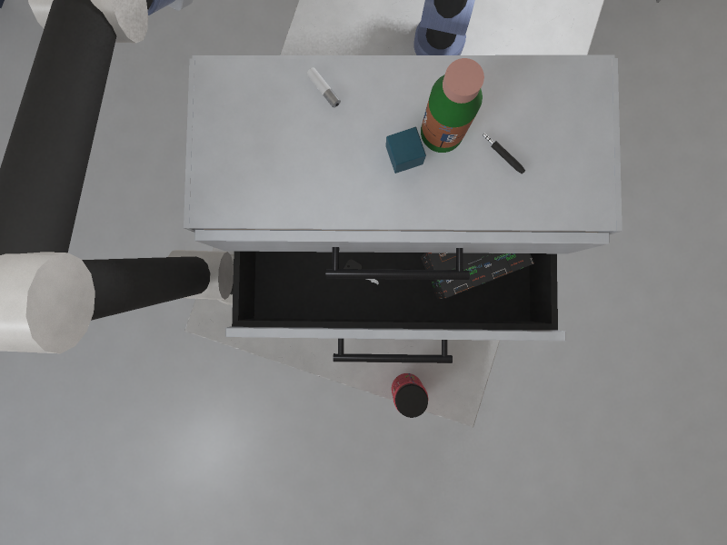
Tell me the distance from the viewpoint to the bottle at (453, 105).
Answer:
approximately 36.6 cm
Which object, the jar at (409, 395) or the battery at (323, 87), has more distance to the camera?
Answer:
the jar
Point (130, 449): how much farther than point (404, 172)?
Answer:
approximately 126.8 cm
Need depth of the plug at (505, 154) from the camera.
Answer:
approximately 45.1 cm
